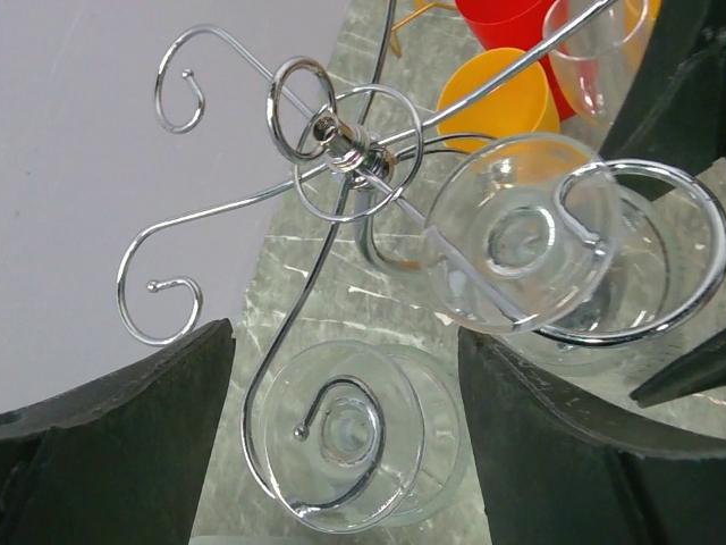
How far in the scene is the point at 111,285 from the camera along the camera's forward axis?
1.710ft

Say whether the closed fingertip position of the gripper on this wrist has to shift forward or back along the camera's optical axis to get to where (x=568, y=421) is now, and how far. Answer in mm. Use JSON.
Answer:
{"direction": "back", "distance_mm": 73}

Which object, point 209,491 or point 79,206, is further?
point 209,491

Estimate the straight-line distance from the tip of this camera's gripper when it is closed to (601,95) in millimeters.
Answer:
261

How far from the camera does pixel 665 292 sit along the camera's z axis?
0.490 feet

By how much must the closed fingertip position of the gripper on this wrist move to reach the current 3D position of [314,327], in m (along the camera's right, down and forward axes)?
(-0.051, 0.047, 0.434)

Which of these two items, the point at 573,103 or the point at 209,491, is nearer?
the point at 573,103

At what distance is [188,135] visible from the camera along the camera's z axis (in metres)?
0.55

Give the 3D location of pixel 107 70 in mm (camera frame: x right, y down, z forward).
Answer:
(-247, -194, 470)

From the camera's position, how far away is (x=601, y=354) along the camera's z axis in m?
0.15

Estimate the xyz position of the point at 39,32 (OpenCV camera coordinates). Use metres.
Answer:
(-0.280, -0.208, 0.420)

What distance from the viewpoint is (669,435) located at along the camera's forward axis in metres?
0.07

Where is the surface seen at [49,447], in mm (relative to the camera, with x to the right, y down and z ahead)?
(-40, 23, 62)

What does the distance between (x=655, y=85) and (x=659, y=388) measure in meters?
0.10

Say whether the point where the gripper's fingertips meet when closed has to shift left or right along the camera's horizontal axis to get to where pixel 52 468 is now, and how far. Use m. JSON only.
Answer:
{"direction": "left", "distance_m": 0.034}

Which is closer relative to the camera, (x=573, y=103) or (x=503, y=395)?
(x=503, y=395)

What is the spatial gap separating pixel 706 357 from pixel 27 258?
0.52 metres

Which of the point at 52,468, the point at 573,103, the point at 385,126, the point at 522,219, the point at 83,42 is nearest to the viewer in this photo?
the point at 52,468

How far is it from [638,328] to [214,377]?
12.1cm

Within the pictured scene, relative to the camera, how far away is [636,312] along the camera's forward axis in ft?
0.48

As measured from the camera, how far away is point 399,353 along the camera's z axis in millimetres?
516

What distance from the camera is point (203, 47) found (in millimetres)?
540

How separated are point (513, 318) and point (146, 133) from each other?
0.49 metres

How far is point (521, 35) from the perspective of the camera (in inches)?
14.53

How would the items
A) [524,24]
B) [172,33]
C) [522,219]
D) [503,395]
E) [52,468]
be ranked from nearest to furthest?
[52,468] < [503,395] < [522,219] < [524,24] < [172,33]

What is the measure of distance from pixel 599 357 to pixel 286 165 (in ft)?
1.89

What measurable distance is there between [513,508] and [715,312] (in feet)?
1.26
